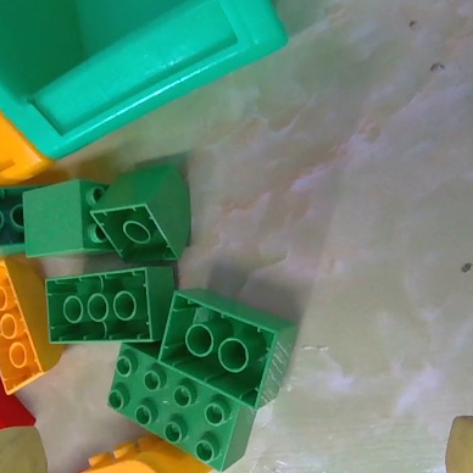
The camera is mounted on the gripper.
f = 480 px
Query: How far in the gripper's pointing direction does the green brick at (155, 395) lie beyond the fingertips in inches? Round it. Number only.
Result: 4
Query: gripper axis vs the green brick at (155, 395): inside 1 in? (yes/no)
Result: No
